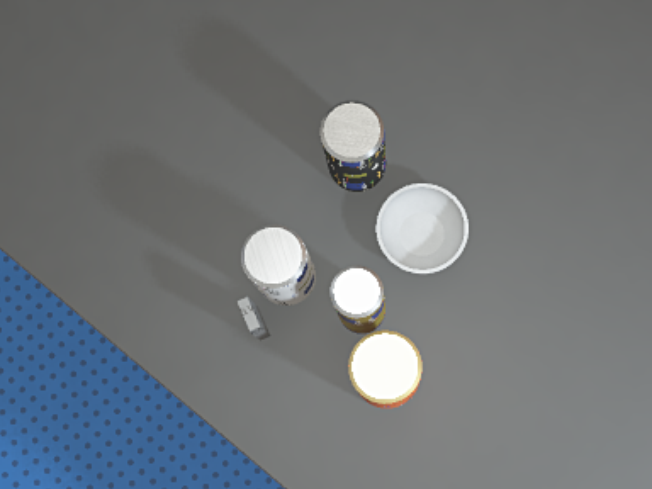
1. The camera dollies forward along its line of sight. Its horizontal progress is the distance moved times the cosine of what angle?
77 deg
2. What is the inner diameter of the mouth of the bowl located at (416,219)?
9.3 centimeters
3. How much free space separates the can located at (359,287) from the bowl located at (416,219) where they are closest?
3.3 centimeters
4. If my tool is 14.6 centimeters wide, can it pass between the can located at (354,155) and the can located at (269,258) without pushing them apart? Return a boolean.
false
